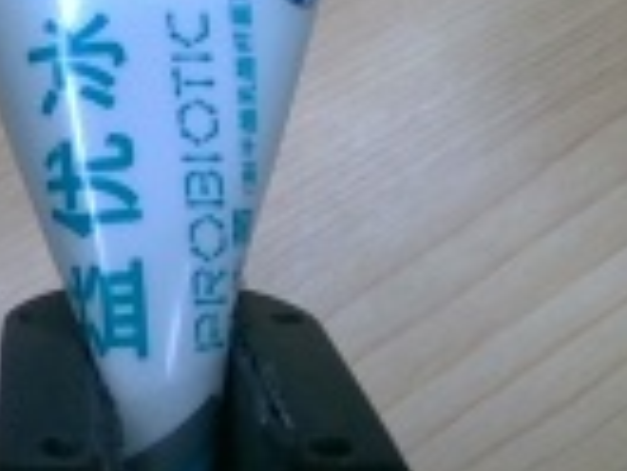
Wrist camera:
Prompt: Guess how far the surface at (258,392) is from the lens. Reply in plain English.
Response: The surface at (258,392) sits about 8.8 centimeters away.

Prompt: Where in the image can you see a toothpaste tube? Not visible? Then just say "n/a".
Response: (135,107)

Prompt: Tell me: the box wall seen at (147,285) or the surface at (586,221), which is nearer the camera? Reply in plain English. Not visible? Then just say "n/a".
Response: n/a

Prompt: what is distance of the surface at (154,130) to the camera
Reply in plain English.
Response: Close to 8.3 centimeters.

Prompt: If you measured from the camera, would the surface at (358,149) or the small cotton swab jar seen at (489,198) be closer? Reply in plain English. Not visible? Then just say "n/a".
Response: n/a

